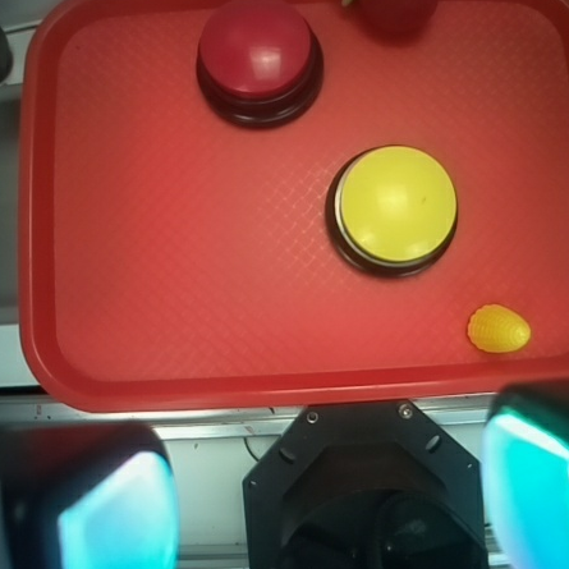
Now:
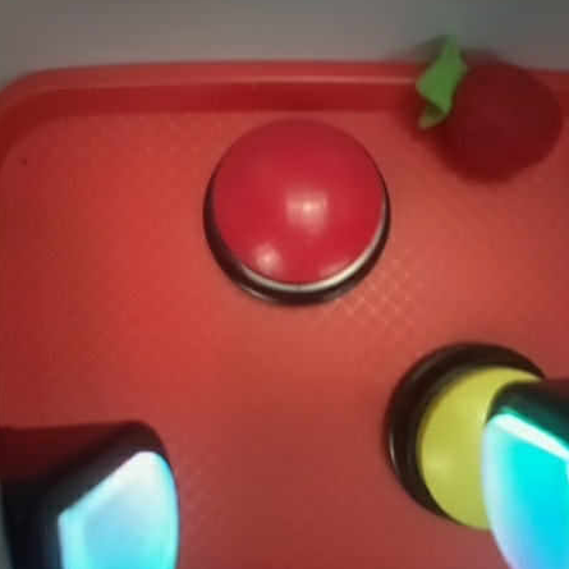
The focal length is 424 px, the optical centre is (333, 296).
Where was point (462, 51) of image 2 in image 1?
out of view
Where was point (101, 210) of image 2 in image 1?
[129, 75]
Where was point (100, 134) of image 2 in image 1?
[128, 28]
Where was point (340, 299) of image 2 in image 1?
[294, 125]
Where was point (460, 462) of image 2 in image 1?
[370, 207]
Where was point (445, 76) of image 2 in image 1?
out of view
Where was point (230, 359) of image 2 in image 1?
[216, 168]
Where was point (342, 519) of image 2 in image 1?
[297, 280]
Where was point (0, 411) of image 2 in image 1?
[57, 211]
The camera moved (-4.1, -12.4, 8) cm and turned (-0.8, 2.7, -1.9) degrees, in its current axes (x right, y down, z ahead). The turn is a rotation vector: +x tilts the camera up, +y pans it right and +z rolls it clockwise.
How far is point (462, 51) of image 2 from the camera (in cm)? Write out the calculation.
Same point in image 1: out of view, so can't triangulate
Depth ≈ 19.3 cm
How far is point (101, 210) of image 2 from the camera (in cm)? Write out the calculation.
Same point in image 1: (129, 75)
Lens distortion: too large to triangulate
Depth ≈ 19.8 cm
